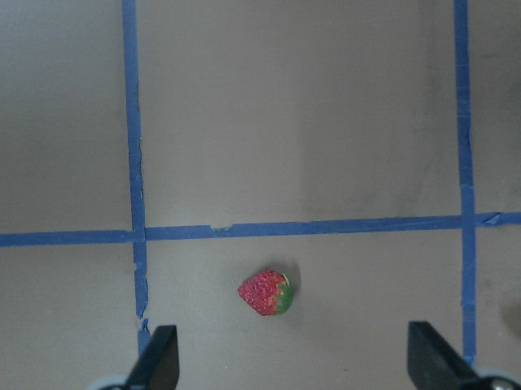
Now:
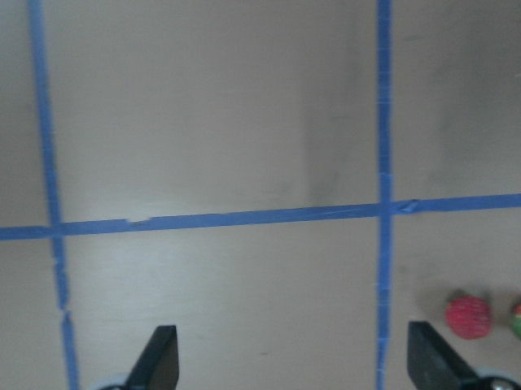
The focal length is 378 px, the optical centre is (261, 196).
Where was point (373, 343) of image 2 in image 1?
hidden
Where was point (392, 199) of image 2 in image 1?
[476, 211]
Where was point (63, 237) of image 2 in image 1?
[146, 242]
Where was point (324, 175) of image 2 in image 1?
[407, 185]
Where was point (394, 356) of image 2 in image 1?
hidden
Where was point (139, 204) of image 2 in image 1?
[224, 211]
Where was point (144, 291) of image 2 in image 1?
[223, 300]
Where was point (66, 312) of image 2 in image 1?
[144, 319]
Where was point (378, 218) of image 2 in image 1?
[461, 230]
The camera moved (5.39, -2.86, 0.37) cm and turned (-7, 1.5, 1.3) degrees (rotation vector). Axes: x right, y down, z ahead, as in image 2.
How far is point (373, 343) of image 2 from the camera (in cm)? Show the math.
In image 1: hidden, so can't triangulate
Estimated depth ~ 28.9 cm
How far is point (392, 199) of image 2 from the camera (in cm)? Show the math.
In image 1: (476, 211)
Lens distortion: small
Corrected for the turn = (476, 211) rotated by (7, -1.5, -1.3) degrees = (464, 160)
Parallax in x = 464 - 392 = 72 px
Pixels from centre = 464 - 261 = 203 px
Depth = (focal length * move right - pixels from centre * move ahead) / parallax = (378 * 5.39 - 203 * 0.37) / 72 = (2037.42 - 75.11) / 72 = 1962.31 / 72 = 27.3 cm
